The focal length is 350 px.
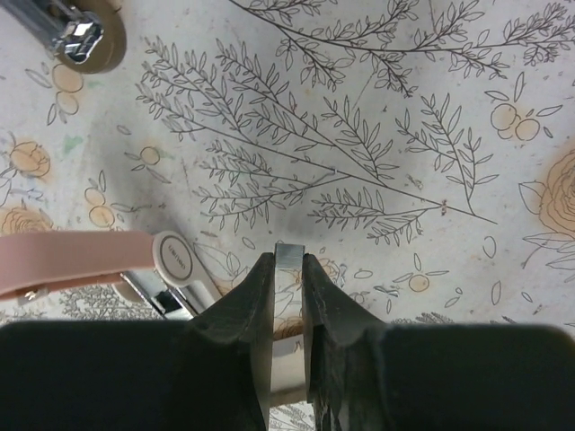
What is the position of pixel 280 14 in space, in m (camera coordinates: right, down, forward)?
(-0.003, -0.072, 0.123)

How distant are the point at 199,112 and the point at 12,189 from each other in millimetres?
103

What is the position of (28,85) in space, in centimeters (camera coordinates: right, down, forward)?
(-10.8, -5.5, 14.3)

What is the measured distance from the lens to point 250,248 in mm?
163

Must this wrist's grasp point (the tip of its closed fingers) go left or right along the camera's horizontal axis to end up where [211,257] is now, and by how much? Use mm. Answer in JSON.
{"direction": "left", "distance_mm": 37}

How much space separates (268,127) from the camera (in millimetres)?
140

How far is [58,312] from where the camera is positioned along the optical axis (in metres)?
0.194

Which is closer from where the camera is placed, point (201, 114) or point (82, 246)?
point (82, 246)

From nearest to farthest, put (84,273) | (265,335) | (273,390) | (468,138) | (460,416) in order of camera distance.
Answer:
(460,416) < (265,335) < (84,273) < (468,138) < (273,390)

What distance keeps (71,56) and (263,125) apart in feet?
0.241

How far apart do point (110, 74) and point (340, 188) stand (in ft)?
0.337

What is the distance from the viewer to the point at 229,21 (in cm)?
12.5

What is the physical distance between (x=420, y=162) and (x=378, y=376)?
4.71 inches

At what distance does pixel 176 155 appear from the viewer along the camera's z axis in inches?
5.86

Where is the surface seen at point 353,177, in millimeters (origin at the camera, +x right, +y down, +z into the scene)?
(26, -17, 144)

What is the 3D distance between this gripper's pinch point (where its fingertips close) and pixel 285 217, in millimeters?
20

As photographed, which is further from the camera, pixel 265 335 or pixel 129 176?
pixel 129 176

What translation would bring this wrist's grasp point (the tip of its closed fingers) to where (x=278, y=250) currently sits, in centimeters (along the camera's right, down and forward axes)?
(-0.5, -0.5, 0.8)

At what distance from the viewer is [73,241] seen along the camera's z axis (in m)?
0.111

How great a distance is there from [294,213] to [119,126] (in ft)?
0.270

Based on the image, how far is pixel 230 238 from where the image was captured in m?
0.162

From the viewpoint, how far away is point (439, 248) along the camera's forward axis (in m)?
0.153

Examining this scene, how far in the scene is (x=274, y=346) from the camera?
177 mm

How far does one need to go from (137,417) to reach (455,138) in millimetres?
137

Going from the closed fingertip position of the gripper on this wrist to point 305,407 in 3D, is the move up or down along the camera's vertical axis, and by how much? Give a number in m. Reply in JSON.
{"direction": "down", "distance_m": 0.091}

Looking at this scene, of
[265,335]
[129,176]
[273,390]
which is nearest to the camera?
[265,335]

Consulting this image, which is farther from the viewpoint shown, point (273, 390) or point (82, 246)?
point (273, 390)
